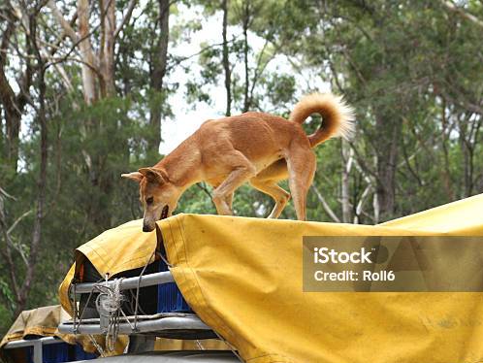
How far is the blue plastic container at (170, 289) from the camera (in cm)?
824.2
